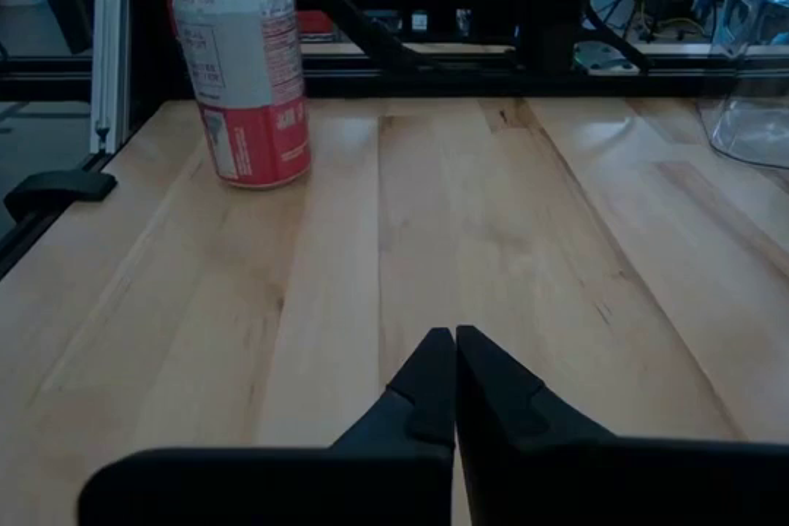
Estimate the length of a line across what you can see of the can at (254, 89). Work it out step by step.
Actual size ~ 6.3 cm
Edges: (196, 97), (303, 84)
Apparent size = sqrt((303 - 196)**2 + (97 - 84)**2) = 108 px
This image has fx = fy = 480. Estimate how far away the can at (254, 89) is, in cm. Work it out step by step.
Distance = focal length * actual size / apparent size = 480 * 6.3 / 108 = 28.0 cm
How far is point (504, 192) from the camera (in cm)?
31.5
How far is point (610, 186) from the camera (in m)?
0.322
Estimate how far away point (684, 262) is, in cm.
25.9
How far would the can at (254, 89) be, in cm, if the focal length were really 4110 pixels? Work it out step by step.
Distance = focal length * actual size / apparent size = 4110 * 6.3 / 108 = 239.8 cm
